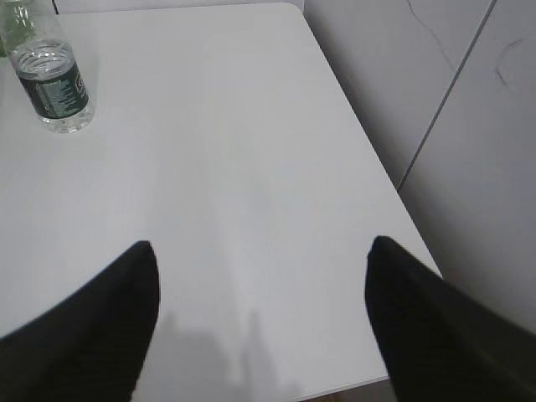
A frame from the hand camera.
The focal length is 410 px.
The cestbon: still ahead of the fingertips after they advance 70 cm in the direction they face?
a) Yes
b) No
b
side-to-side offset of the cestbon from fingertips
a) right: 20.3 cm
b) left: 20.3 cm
b
